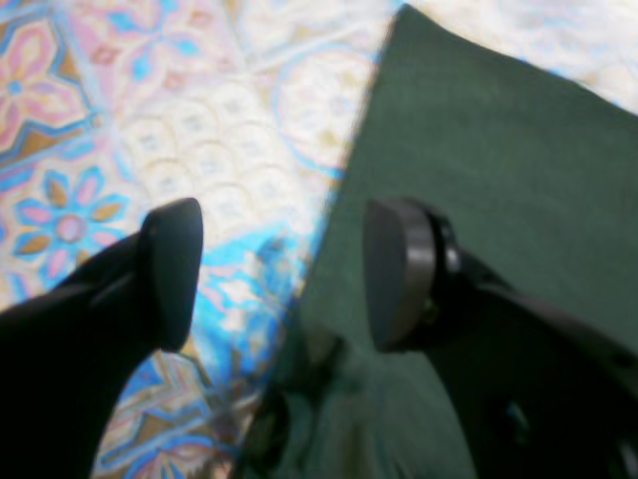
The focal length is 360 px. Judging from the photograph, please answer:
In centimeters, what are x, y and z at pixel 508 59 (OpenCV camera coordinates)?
(13.2, -12.6, 26.2)

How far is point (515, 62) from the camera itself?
0.262m

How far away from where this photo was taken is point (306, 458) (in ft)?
0.684

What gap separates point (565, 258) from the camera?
0.763 feet

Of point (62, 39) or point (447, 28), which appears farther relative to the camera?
point (447, 28)

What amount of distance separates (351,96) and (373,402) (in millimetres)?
193

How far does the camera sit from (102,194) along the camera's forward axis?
0.216 m

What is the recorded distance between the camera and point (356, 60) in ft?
0.809

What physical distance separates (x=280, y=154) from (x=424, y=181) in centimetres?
9.6

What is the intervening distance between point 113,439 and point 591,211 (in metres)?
0.325

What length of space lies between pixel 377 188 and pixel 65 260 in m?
0.201

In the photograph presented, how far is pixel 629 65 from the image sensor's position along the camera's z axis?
277mm

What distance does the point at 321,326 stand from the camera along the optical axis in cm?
22.7

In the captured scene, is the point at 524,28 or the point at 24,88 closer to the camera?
the point at 24,88

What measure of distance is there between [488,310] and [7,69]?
30.1 centimetres

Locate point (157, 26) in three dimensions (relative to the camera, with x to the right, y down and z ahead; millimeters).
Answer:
(-106, -139, 231)

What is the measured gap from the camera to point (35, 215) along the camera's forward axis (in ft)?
0.690

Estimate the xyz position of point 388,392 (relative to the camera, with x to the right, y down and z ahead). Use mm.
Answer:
(40, 89, 213)

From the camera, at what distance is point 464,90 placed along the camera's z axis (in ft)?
0.838

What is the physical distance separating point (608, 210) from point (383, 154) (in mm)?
145

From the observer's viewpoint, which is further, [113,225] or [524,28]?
[524,28]
